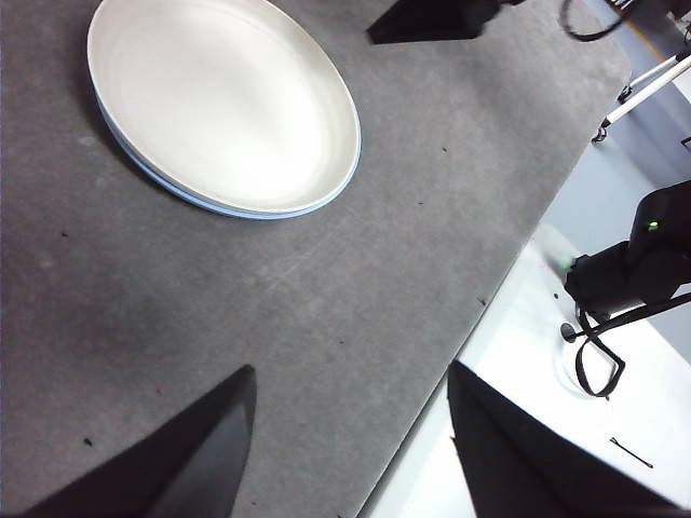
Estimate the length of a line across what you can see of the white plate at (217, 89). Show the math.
Real size ≈ 19.9 cm
Edge pixels: (103, 108), (354, 108)
Size in the image = 354 - 103 = 251 px
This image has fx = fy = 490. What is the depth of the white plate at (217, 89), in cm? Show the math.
Depth = focal length × real size / size in the image = 490 × 19.9 / 251 = 38.8 cm
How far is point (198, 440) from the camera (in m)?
0.09
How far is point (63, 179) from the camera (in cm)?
30.9
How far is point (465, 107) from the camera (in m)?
0.54
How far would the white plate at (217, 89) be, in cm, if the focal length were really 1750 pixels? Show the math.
Depth = focal length × real size / size in the image = 1750 × 19.9 / 251 = 138.7 cm
